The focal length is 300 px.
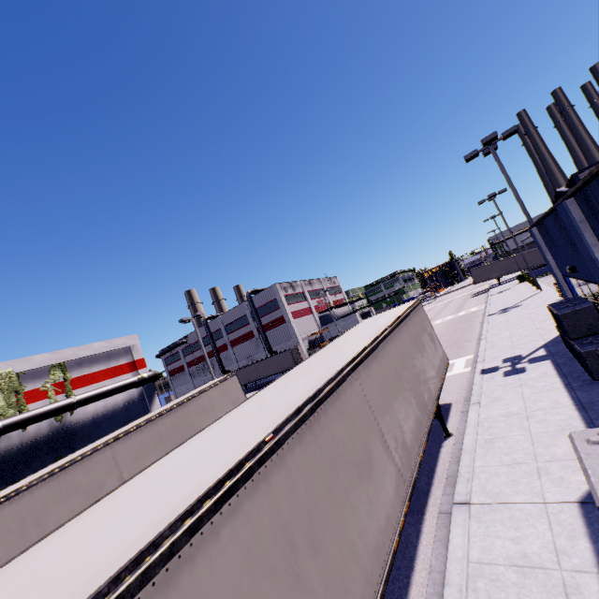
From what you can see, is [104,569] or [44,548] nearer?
[104,569]

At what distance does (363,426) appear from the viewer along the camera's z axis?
551 cm

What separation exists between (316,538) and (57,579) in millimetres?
2629

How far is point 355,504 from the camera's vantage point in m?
4.51

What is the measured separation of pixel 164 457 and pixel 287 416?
2652 mm

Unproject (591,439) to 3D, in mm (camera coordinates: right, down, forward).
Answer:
(4738, 2267, 4852)

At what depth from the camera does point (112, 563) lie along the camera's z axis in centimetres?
243

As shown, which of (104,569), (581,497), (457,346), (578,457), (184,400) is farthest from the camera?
(457,346)

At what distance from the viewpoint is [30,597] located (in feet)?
8.18

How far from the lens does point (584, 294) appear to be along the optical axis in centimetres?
1169

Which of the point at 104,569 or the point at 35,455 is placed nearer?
the point at 104,569

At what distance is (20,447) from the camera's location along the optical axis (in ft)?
67.7

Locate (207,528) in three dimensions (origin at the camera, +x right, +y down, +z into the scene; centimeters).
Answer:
(-87, 215, 281)

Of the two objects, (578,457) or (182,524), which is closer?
(182,524)

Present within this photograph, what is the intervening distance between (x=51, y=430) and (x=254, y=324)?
3555 cm

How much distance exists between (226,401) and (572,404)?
1537cm

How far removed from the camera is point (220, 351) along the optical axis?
62.2 m

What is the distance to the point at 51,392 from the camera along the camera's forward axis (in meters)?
22.9

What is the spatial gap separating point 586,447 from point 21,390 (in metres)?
30.3

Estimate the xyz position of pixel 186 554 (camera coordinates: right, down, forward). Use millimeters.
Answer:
(-980, 2217, 2604)

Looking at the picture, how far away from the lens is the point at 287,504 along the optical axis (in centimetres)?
359

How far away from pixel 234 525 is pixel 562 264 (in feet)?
49.0

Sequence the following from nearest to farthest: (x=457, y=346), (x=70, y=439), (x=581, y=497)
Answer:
(x=581, y=497) → (x=457, y=346) → (x=70, y=439)
